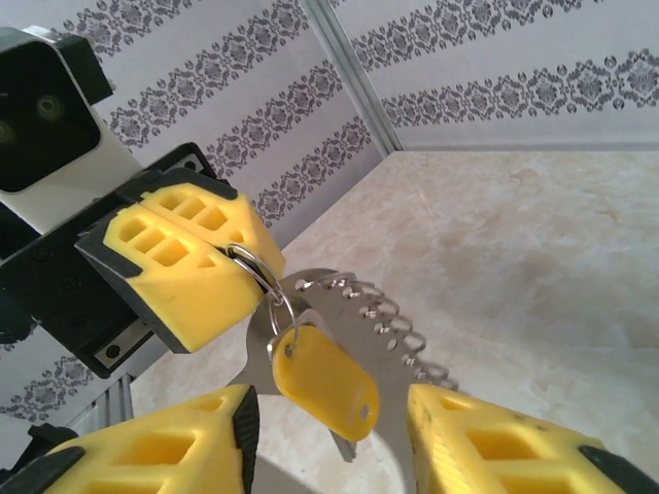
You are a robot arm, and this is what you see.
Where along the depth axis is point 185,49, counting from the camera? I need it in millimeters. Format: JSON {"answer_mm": 703}
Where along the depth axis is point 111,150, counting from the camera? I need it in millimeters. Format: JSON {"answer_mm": 166}
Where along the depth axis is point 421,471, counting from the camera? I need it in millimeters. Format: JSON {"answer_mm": 82}
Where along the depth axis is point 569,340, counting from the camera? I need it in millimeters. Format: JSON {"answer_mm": 350}
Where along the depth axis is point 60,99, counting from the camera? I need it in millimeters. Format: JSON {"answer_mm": 141}
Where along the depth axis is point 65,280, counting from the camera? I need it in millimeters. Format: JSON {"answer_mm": 155}
